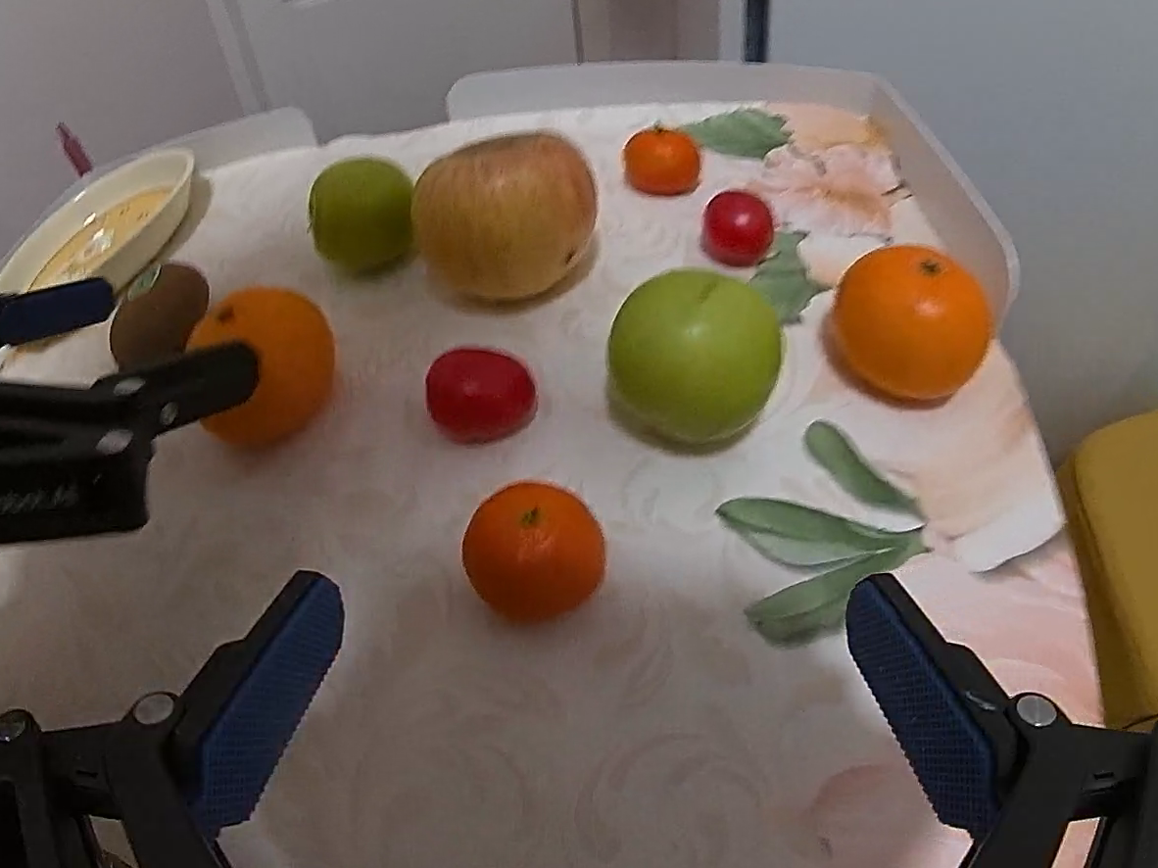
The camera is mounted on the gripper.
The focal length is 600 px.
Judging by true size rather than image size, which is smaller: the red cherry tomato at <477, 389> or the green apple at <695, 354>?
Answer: the red cherry tomato
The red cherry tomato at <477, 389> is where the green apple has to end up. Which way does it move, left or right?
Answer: left
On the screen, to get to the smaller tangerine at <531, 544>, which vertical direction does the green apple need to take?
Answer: down
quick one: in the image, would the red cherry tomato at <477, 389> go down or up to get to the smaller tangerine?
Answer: down
